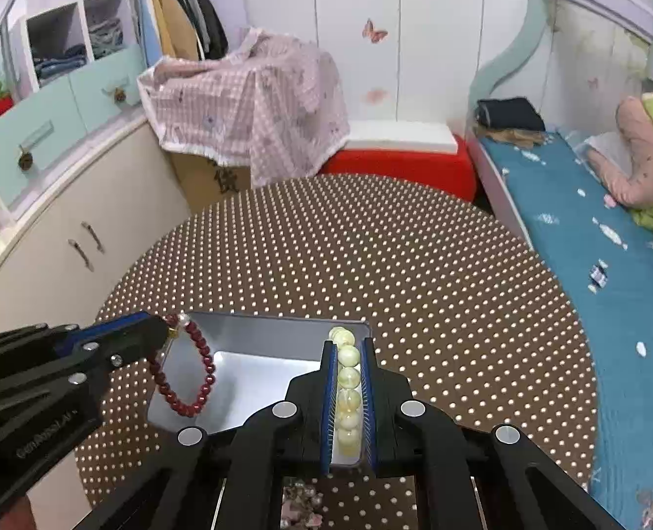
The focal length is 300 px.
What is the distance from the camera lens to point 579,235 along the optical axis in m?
0.706

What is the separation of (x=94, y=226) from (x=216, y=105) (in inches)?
20.46

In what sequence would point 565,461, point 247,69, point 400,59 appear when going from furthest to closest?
1. point 400,59
2. point 247,69
3. point 565,461

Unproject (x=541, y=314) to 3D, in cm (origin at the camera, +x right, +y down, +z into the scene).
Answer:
(21.6, 4.8, 24.8)

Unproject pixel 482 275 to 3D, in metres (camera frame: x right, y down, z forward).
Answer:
(0.166, 0.009, 0.294)

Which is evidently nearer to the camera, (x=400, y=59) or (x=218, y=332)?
(x=218, y=332)

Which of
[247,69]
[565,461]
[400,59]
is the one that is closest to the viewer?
[565,461]

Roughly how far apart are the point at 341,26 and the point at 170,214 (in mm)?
1170

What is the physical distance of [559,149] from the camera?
3.617 feet

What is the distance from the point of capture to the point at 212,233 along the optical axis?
0.394 meters

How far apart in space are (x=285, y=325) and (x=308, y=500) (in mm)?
131

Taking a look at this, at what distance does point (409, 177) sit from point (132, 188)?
3.743ft

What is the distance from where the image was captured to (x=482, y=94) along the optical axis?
1.213 meters

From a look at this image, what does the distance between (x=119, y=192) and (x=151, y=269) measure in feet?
2.165

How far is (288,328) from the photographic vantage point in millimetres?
212

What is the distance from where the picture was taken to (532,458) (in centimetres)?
4.6

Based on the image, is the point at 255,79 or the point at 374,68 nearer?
the point at 255,79

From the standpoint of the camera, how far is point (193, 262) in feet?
1.181

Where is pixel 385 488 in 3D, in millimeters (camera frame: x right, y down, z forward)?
(40, 158, 170)

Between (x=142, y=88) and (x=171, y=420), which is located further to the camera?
(x=142, y=88)

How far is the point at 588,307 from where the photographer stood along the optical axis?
1.761ft

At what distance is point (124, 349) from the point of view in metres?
0.111

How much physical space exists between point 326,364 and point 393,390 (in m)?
0.026
